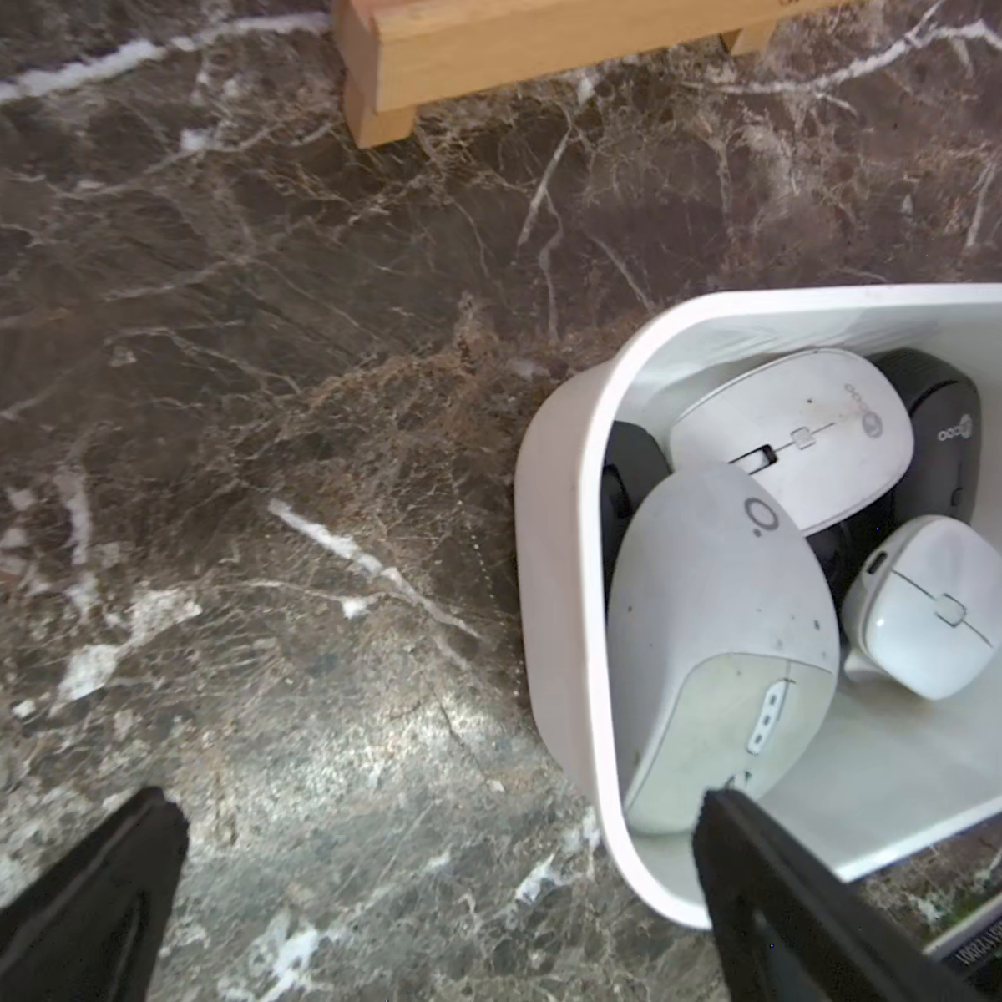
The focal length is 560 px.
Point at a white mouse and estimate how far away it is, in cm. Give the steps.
Position in the image: (927, 599)
Opposite edges: (907, 687), (950, 518)
Size in pixels = √((950 - 907)² + (687 - 518)²) = 174 px
Actual size ≈ 6.0 cm
Distance from the camera = focal length × actual size / size in pixels = 560 × 6.0 / 174 = 19.3 cm
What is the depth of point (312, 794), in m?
0.184
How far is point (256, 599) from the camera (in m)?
0.176
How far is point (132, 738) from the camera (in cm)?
16.7
